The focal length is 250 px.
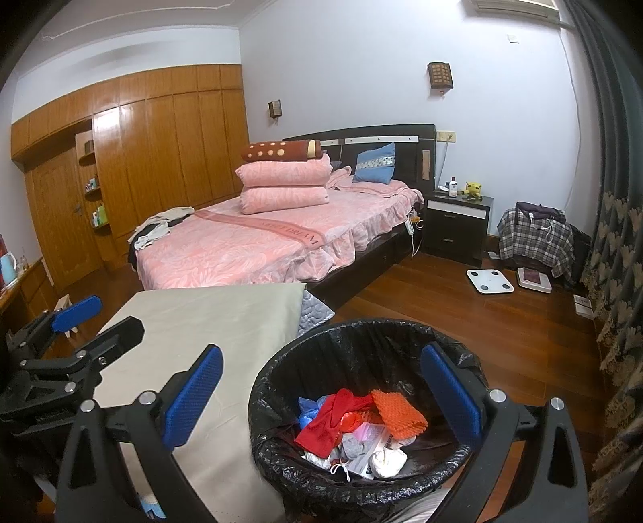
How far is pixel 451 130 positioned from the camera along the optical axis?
1563 mm

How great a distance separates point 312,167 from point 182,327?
126.7cm

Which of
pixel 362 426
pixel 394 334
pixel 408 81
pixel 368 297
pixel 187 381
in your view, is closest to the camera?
pixel 187 381

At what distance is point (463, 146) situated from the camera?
61.34 inches

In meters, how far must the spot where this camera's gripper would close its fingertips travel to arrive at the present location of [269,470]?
0.203

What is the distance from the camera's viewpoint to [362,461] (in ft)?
1.030

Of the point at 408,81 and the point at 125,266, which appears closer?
the point at 408,81

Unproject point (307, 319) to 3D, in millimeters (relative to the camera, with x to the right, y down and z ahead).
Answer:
(-39, 123, 671)

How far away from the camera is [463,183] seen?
1.694 meters

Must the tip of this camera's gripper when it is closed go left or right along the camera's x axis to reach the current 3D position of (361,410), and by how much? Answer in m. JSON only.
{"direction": "right", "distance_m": 0.068}

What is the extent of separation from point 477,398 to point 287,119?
11.039ft

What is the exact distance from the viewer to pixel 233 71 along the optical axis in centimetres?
267.4

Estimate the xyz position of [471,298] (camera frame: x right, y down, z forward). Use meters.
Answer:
(0.882, 0.141, 1.266)

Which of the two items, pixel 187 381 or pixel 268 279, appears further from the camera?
pixel 268 279

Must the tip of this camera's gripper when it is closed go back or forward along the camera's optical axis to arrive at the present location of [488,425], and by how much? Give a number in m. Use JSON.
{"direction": "back", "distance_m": 0.069}

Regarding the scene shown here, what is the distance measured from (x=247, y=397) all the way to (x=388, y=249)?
1386 millimetres

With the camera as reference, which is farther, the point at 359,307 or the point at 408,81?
the point at 408,81

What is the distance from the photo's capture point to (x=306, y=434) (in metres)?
0.352

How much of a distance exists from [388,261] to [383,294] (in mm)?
286

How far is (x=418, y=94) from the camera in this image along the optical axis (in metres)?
1.584

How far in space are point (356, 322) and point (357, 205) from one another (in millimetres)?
1209

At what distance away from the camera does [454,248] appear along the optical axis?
1.641 meters

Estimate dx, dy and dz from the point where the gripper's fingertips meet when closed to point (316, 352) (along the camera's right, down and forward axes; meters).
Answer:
(-0.010, 0.102, 0.299)

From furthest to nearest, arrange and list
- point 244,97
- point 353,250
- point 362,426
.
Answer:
1. point 244,97
2. point 353,250
3. point 362,426

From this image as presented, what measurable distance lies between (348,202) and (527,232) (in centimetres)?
131.1

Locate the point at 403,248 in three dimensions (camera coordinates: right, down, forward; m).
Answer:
(0.589, -0.187, 1.710)

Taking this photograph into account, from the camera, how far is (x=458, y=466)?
7.66 inches
